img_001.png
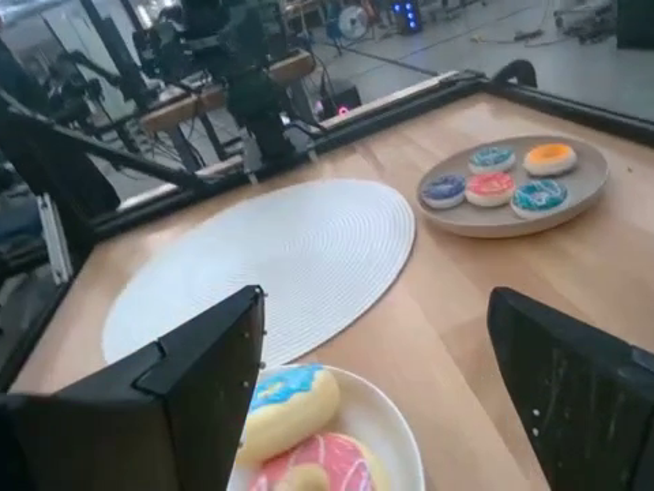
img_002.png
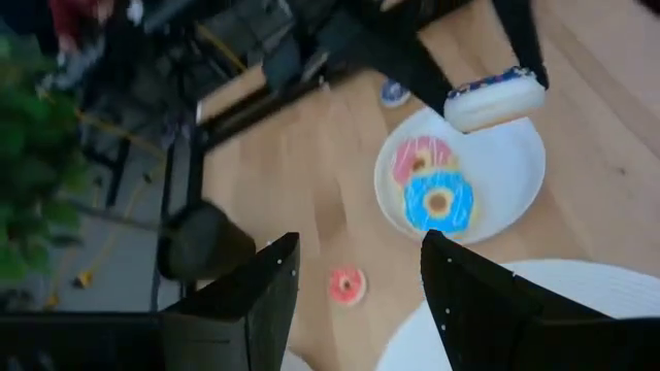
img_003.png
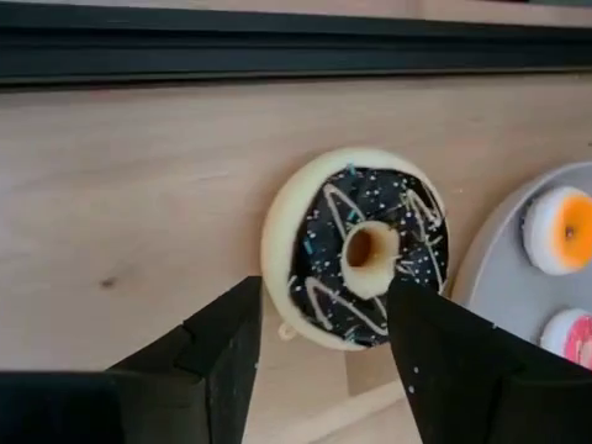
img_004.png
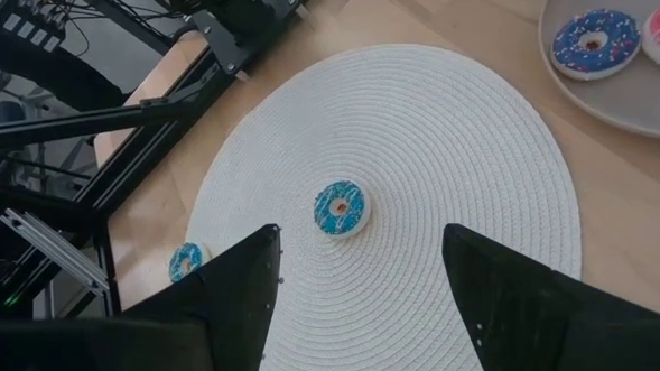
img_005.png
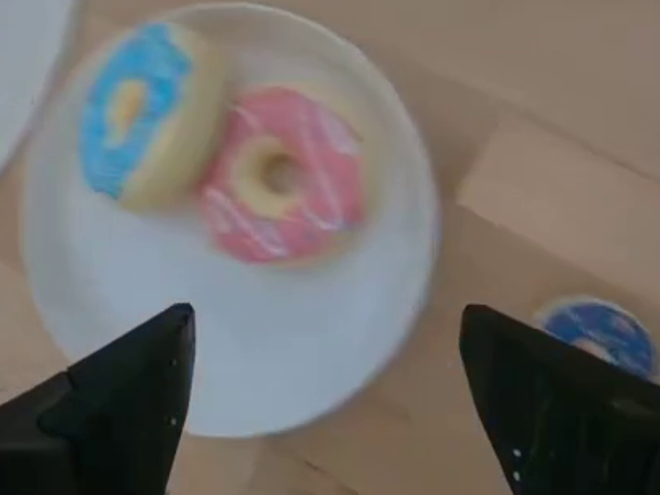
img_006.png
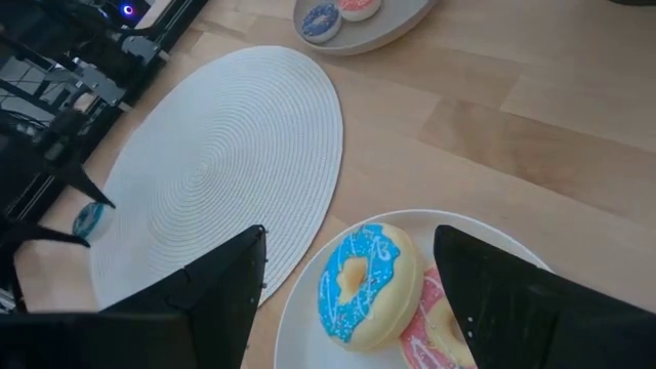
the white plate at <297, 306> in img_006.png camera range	0.26 meters
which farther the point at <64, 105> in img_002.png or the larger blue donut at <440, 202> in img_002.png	The larger blue donut at <440, 202> in img_002.png
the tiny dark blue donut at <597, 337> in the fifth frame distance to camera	0.21 meters
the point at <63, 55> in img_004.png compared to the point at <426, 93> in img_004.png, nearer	The point at <426, 93> in img_004.png
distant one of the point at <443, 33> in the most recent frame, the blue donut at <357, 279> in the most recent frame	The point at <443, 33> in the most recent frame
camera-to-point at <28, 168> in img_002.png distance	0.25 meters
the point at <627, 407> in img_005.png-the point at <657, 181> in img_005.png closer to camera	The point at <627, 407> in img_005.png
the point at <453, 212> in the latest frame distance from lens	0.25 meters
